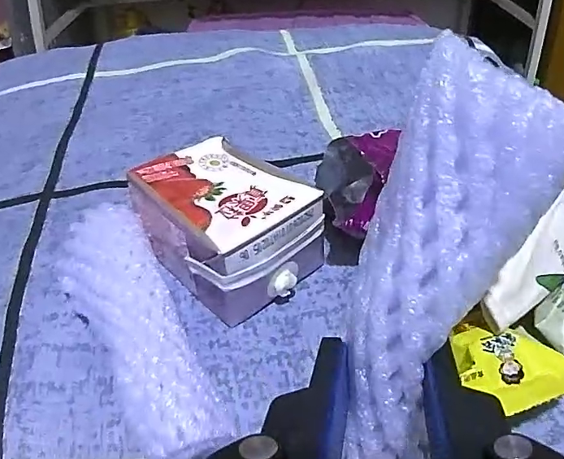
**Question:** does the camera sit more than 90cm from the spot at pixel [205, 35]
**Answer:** no

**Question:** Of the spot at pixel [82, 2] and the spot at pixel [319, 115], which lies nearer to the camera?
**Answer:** the spot at pixel [319, 115]

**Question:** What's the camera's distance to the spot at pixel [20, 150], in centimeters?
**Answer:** approximately 29.4cm

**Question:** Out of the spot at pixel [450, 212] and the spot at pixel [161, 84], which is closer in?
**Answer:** the spot at pixel [450, 212]

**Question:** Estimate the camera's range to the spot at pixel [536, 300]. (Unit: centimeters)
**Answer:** approximately 14.7cm

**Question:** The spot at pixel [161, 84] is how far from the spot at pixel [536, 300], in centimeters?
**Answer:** approximately 29.6cm

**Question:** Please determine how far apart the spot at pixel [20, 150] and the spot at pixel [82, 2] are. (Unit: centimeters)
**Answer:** approximately 93.3cm

